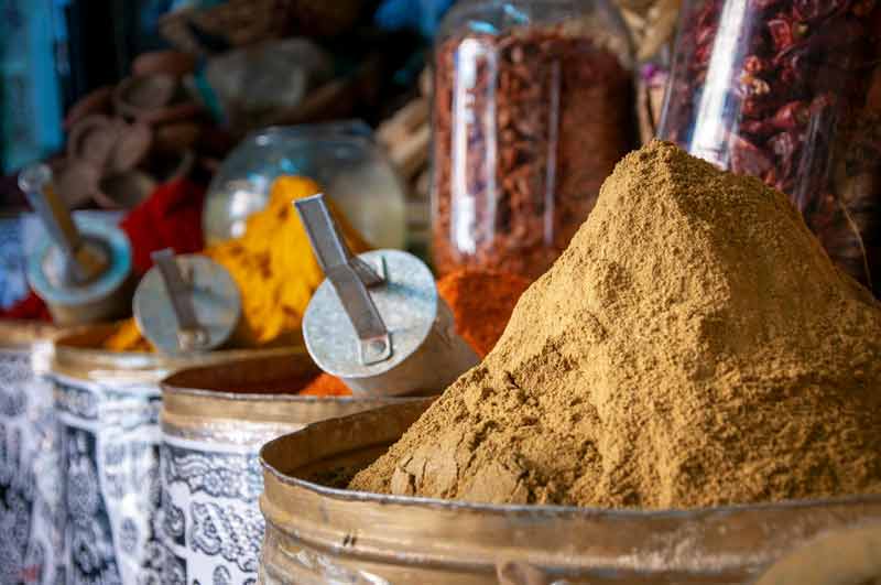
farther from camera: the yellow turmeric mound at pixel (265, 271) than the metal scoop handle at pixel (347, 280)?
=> yes
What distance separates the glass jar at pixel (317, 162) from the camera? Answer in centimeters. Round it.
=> 209 cm
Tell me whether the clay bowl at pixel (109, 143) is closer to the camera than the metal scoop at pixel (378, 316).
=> no
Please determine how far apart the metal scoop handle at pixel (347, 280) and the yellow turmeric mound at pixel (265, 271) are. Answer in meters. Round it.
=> 0.48 m
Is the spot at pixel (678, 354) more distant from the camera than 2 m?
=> no
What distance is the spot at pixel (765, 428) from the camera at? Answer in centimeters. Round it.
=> 99 cm
